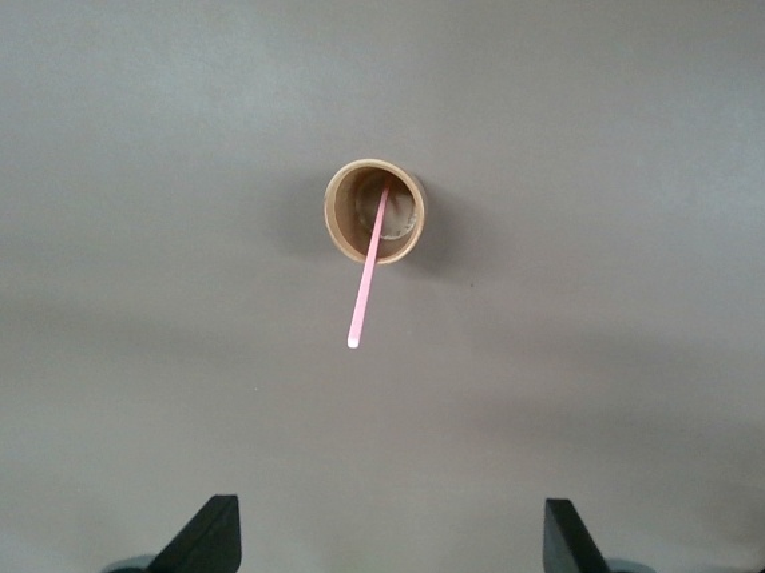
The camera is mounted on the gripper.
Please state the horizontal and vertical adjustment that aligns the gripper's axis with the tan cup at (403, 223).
1.4 cm left, 11.7 cm up
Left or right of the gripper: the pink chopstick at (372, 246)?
left
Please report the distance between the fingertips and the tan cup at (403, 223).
39.6 cm
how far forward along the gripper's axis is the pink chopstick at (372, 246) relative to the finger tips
27.9 cm
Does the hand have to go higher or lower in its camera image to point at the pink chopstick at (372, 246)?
up
